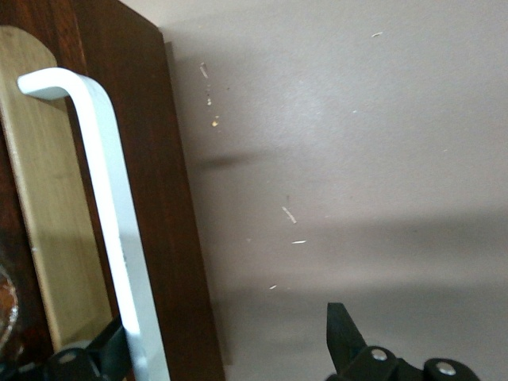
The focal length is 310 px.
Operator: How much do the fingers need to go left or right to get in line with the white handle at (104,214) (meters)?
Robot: left by 0.052
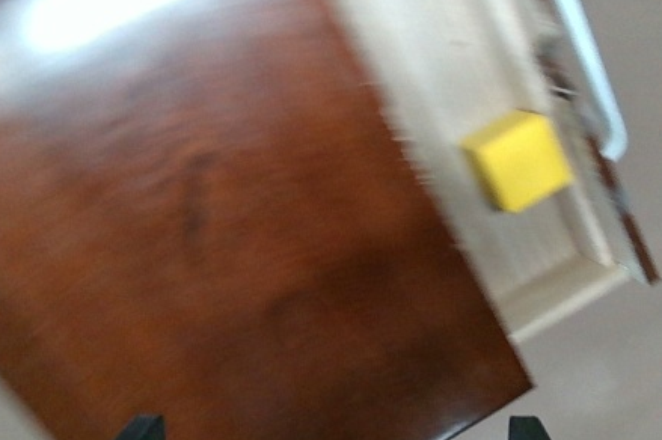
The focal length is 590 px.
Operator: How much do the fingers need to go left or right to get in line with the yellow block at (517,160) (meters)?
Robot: right by 0.105
